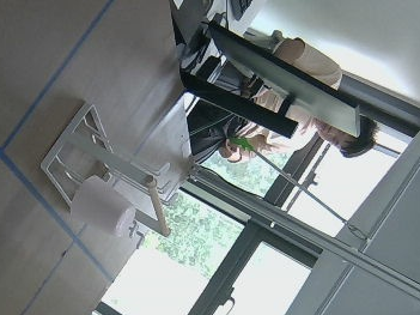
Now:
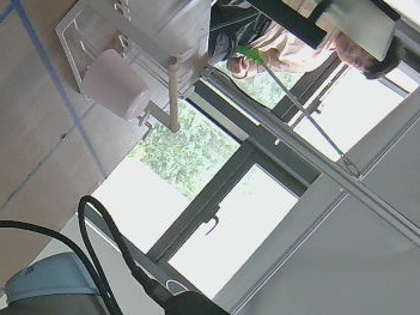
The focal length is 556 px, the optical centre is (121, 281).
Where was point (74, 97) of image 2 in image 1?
[69, 218]
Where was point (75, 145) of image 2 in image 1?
[77, 258]
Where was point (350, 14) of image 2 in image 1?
[314, 105]
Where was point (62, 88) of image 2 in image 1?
[56, 213]
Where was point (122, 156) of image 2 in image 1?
[125, 259]
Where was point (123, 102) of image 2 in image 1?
[110, 221]
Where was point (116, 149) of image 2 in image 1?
[118, 254]
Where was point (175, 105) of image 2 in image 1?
[161, 215]
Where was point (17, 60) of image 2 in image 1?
[8, 198]
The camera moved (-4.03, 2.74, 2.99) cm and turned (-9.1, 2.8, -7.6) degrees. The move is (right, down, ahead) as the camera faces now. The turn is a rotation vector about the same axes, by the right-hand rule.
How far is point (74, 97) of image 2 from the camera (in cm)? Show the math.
Same point in image 1: (69, 218)
Lens distortion: small
Without the rotation = (69, 218) rotated by (9.1, -2.8, 7.6) degrees = (54, 117)
Shift in x = 54 − 74 = -20 px
Pixels from centre = 54 − 121 = -67 px
Depth = (focal length × move right − pixels from centre × move ahead) / shift = (556 × (-4.03) − (-67) × 2.99) / (-20) = (-2240.68 − (-200.33)) / (-20) = -2040.35 / (-20) = 102.0 cm
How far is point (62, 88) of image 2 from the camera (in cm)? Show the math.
Same point in image 1: (56, 213)
Lens distortion: small
Without the rotation = (56, 213) rotated by (9.1, -2.8, 7.6) degrees = (42, 110)
Shift in y = 110 − 88 = 22 px
Pixels from centre = 110 − 281 = -171 px
Depth = (focal length × move down − pixels from centre × move ahead) / shift = (556 × 2.74 − (-171) × 2.99) / 22 = (1523.44 − (-511.29)) / 22 = 2034.73 / 22 = 92.5 cm
